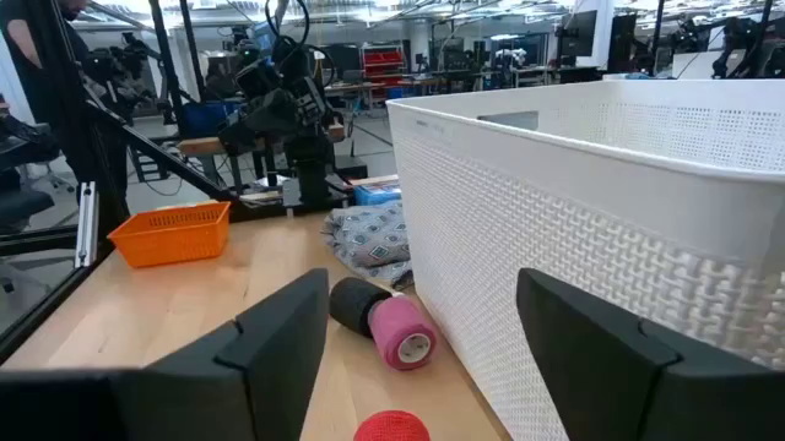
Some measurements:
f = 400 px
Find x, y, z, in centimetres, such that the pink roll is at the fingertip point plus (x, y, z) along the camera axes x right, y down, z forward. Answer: (0.1, 7.9, 22.6)
